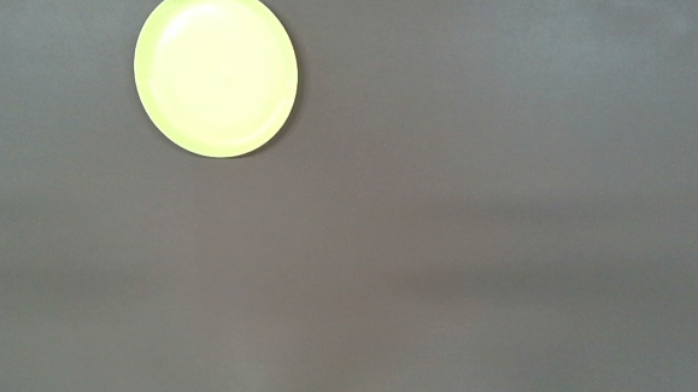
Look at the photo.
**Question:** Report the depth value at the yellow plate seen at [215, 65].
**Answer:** Somewhere near 53.7 centimeters.

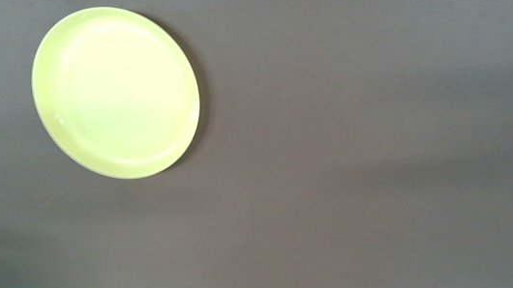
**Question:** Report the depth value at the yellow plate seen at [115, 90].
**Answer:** Somewhere near 41.7 centimeters.

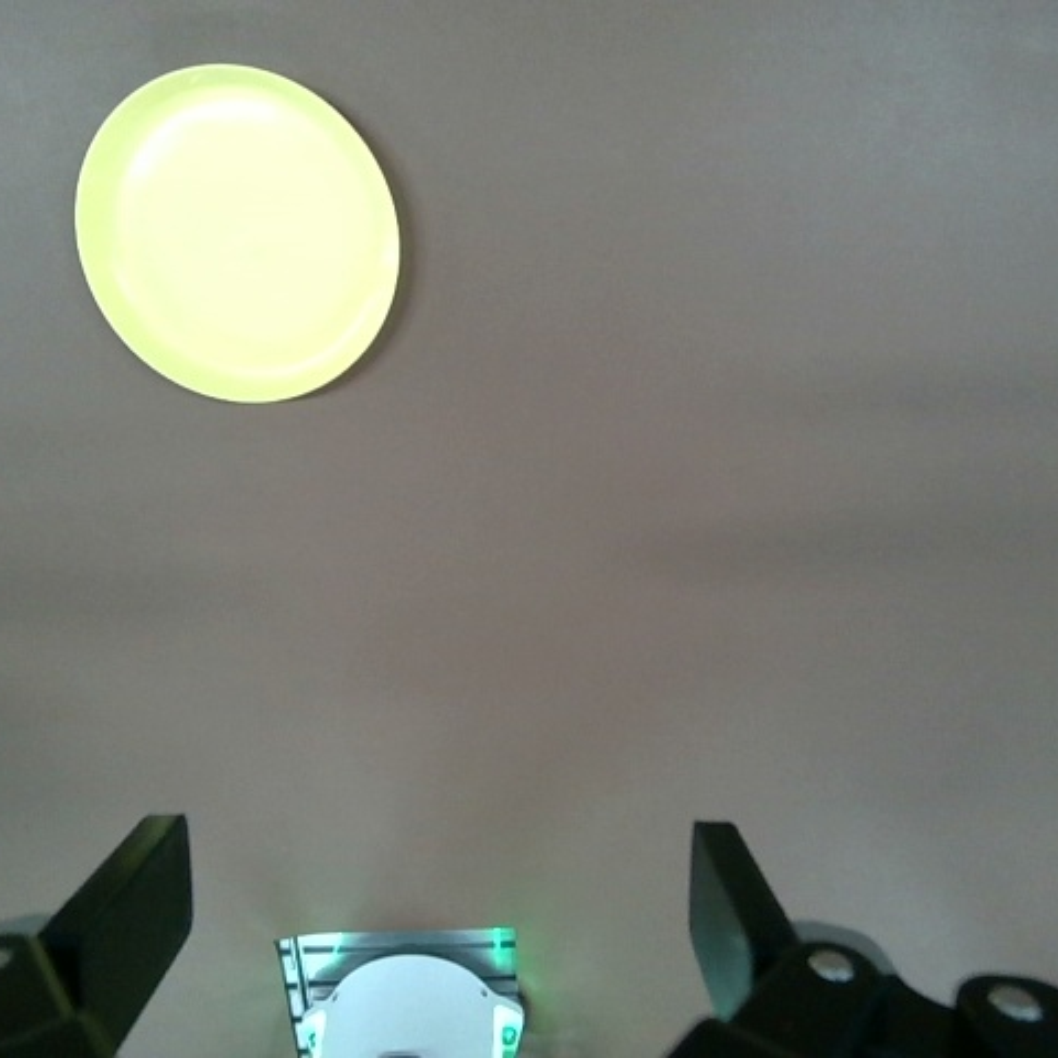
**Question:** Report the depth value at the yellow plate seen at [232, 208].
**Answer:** Somewhere near 49.4 centimeters.

